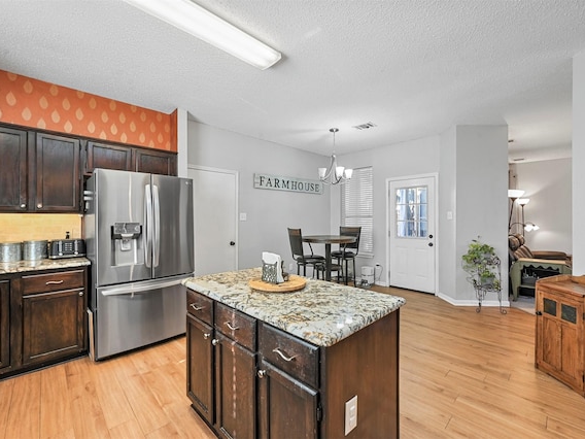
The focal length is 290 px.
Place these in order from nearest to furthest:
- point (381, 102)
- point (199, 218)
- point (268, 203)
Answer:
1. point (381, 102)
2. point (199, 218)
3. point (268, 203)

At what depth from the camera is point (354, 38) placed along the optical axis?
219 centimetres

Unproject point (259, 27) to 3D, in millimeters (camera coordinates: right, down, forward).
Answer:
(-240, -1371, 2070)

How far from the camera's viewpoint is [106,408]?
2.02 m

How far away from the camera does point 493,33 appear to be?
2.15 meters

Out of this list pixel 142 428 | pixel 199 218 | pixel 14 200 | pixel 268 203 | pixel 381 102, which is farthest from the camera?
pixel 268 203

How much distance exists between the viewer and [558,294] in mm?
2308

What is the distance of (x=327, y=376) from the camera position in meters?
1.09

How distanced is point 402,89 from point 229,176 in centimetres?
265

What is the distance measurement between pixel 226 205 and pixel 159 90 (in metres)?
1.83

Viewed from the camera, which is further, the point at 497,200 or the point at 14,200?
the point at 497,200

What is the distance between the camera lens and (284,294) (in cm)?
165

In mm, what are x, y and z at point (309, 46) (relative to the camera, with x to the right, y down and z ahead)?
(133, -1362, 2289)

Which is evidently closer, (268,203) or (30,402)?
(30,402)

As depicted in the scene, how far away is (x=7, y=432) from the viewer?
1.79 meters

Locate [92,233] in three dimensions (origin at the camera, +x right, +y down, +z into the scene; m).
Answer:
(-1.88, 0.13, 2.72)

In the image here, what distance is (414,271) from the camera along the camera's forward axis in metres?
5.09

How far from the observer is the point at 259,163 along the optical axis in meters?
4.89

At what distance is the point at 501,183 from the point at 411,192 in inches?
51.4

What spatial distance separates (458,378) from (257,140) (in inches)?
162

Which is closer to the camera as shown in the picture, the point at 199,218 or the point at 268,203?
the point at 199,218

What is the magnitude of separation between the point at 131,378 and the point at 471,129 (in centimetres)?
514

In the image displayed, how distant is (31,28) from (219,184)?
2.54 meters
